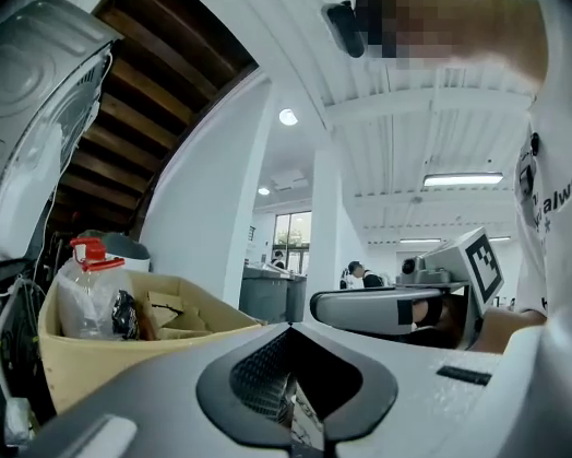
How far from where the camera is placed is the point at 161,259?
1104 millimetres

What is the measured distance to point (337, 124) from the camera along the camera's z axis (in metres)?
1.466

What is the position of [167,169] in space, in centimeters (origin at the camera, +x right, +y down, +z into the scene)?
(-151.7, -78.1, 184.2)

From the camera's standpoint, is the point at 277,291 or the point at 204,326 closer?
the point at 204,326

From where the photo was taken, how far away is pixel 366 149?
1.972 m

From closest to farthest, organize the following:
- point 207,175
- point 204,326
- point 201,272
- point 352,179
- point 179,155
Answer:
point 204,326
point 201,272
point 207,175
point 179,155
point 352,179

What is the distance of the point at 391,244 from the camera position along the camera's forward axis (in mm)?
4633

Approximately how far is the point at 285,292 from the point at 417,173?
2648 millimetres

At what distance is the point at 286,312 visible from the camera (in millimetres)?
1281

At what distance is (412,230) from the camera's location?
392.8cm

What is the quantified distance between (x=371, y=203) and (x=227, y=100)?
288.6 centimetres

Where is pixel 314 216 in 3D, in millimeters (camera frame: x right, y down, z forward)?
(272, -116, 1538)

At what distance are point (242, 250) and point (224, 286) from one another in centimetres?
18.4

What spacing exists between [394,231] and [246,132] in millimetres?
4698

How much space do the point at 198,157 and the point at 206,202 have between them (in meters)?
0.641

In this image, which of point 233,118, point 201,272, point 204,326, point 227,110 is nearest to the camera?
point 204,326

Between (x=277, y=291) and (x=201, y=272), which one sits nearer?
(x=201, y=272)

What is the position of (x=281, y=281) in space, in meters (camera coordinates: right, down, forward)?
(-0.039, 0.390, 1.182)

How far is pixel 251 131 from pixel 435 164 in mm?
2559

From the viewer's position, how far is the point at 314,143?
169.9 centimetres

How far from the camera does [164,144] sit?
4.033 feet

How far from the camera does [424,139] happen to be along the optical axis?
153.6 cm

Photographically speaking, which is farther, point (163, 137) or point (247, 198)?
point (163, 137)
